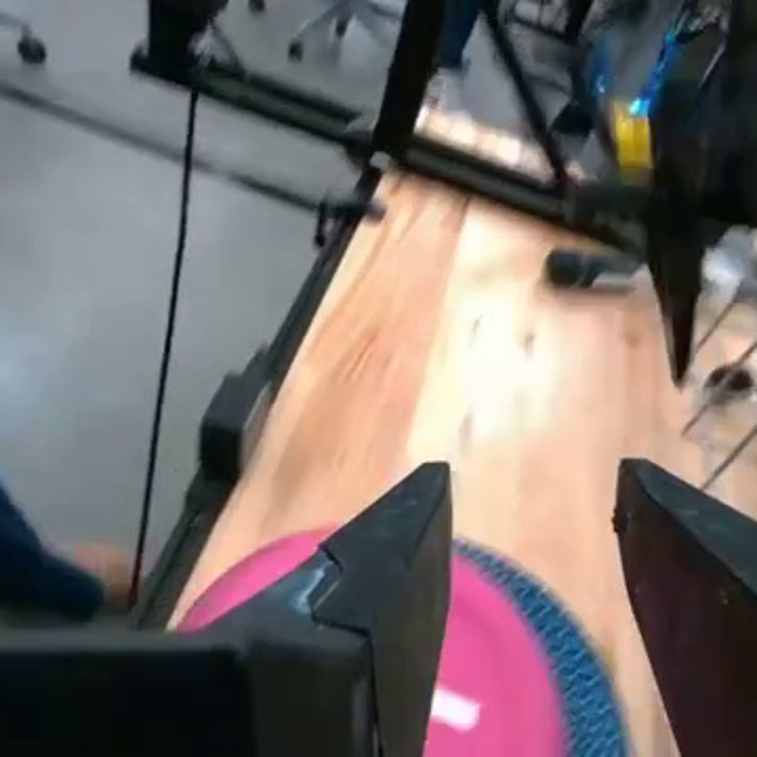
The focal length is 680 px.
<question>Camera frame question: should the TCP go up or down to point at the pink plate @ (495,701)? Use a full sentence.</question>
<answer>From the wrist cam's viewpoint, getting the tool on the pink plate means going down.</answer>
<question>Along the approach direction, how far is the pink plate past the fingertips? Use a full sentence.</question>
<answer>In the gripper's forward direction, the gap from the tips to the pink plate measures 5.9 inches.</answer>
